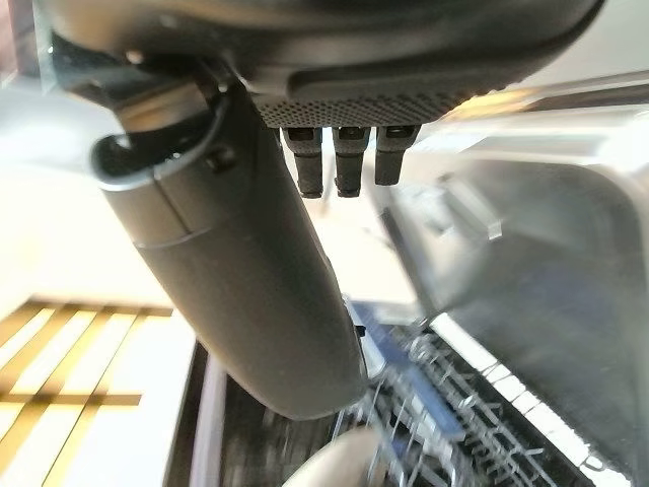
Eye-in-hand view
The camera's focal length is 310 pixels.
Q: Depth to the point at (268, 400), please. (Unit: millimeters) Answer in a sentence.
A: The point at (268, 400) appears at a camera distance of 92 millimeters.
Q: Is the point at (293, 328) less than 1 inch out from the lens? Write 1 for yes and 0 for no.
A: 0
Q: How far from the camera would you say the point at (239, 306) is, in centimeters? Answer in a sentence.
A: From where the picture was taken, the point at (239, 306) is about 6.6 centimeters away.
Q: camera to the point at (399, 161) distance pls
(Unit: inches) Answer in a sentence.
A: The point at (399, 161) sits 5.7 inches from the camera.
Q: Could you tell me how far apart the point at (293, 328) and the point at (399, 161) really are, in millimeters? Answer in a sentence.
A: In the real scene, the point at (293, 328) and the point at (399, 161) are separated by 100 millimeters, point to point.
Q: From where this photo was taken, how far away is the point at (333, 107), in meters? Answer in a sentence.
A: The z-distance from the camera to the point at (333, 107) is 0.076 meters.
